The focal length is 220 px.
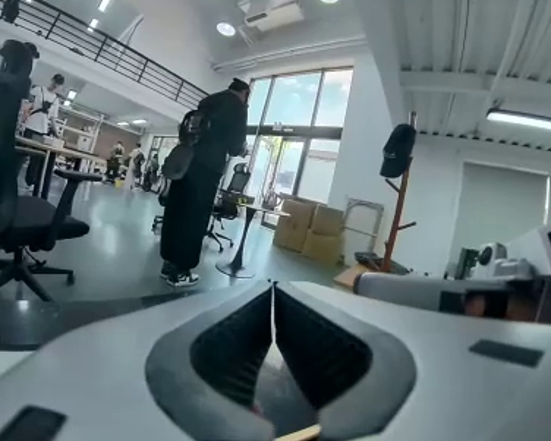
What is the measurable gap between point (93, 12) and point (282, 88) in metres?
5.773

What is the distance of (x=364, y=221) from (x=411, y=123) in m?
3.186

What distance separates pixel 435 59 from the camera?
1584 millimetres

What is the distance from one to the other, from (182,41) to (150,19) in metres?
1.133

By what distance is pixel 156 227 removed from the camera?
285.3cm

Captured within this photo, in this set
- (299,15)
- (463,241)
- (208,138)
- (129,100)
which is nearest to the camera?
(208,138)

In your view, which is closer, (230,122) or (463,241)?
(230,122)

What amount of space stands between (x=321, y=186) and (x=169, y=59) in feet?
18.012

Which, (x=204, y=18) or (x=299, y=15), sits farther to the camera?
(x=204, y=18)

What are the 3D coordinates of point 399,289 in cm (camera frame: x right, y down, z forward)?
(8.7, 5.2, 14.8)

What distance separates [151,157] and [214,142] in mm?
5339

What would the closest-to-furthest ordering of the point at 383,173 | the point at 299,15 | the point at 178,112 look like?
the point at 383,173
the point at 299,15
the point at 178,112

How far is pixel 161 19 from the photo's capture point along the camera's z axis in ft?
13.163

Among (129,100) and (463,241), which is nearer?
(463,241)

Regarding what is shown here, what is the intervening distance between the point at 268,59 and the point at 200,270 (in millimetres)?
5608

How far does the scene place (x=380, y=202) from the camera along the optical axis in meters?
3.877

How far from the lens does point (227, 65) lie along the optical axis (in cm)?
547.8

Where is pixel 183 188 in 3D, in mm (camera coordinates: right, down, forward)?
(-618, -202, 1415)

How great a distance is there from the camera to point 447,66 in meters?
1.615

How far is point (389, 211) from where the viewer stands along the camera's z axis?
149.46 inches

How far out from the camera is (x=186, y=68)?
5221 millimetres

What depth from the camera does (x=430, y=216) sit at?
11.332ft

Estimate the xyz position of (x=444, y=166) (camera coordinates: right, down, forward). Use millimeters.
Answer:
(3002, -824, 3296)
